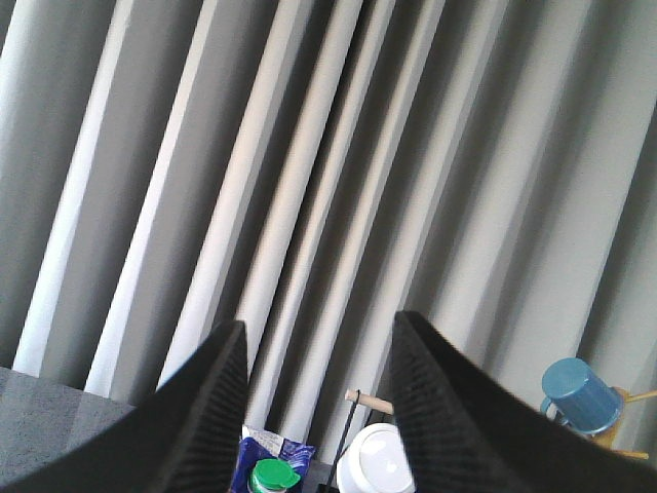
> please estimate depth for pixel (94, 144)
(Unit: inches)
I'd estimate 30.2 inches.
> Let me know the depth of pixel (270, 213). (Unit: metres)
About 0.816 metres from the camera.
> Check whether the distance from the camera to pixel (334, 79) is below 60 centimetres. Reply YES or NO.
NO
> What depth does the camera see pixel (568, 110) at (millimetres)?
Depth: 847 millimetres.
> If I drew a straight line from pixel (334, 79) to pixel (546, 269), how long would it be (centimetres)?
Straight line: 47.2 centimetres.
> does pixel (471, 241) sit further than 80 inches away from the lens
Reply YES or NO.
NO
